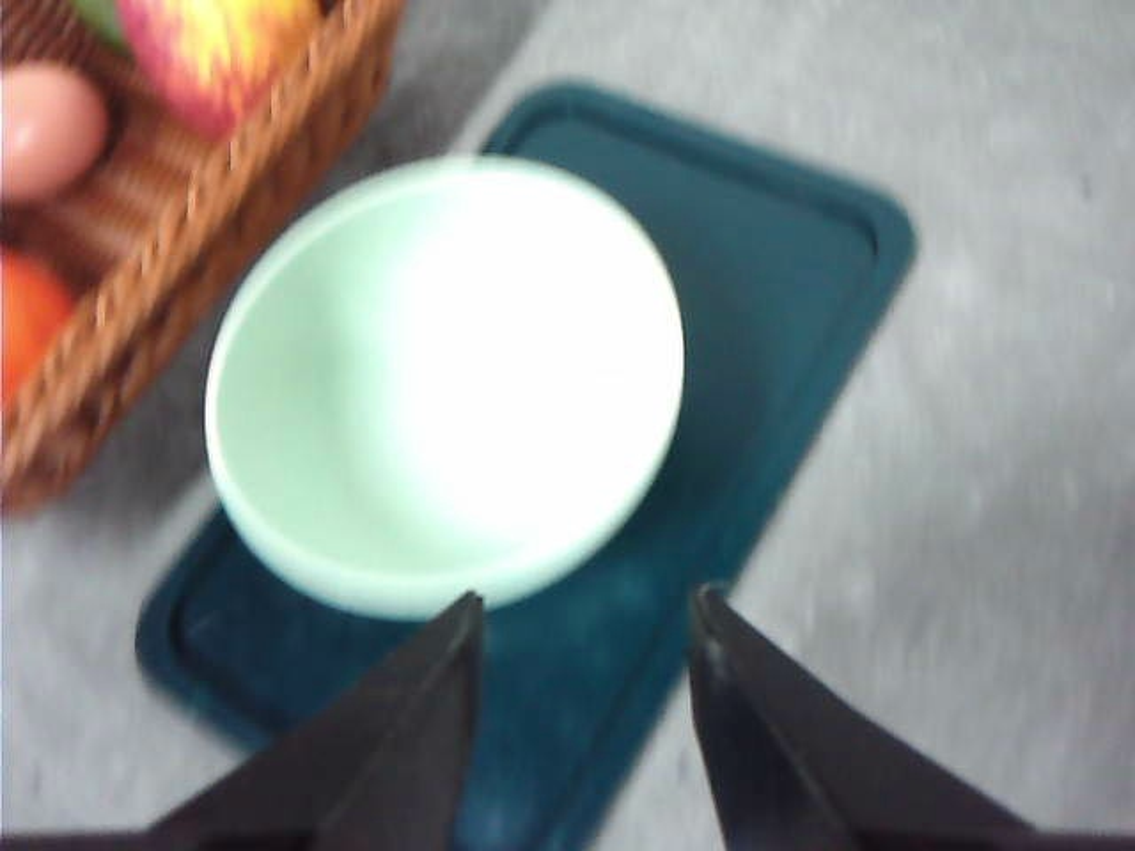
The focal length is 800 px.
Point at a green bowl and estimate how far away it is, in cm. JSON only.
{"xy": [444, 394], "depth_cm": 27.0}
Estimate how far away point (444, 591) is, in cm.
20.0
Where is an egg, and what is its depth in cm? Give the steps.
Position in the image: (57, 123)
Edges: (54, 62), (54, 194)
Apparent size = 194 - 62 = 132 px
Actual size ≈ 5.0 cm
Depth = focal length * actual size / apparent size = 800 * 5.0 / 132 = 30.3 cm
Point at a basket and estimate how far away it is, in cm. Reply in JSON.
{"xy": [151, 238], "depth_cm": 24.9}
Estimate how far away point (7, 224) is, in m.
0.330
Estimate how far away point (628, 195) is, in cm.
29.8
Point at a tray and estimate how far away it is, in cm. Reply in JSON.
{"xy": [786, 256], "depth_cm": 28.0}
